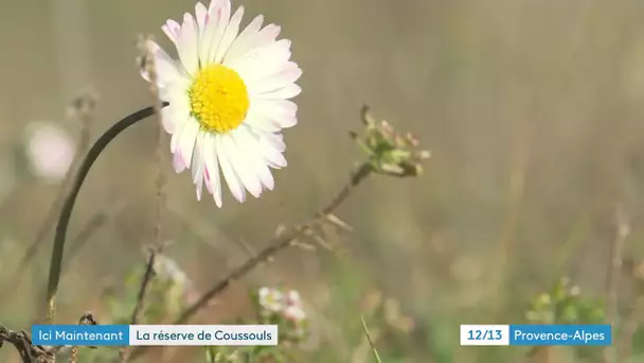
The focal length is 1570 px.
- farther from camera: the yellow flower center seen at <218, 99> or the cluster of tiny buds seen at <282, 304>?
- The cluster of tiny buds
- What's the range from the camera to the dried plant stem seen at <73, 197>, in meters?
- 0.214 meters
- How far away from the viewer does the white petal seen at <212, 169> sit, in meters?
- 0.226 meters
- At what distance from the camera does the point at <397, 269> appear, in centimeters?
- 33.3 centimeters
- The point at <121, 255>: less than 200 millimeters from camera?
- No
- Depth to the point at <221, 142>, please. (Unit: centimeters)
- 22.7 centimeters
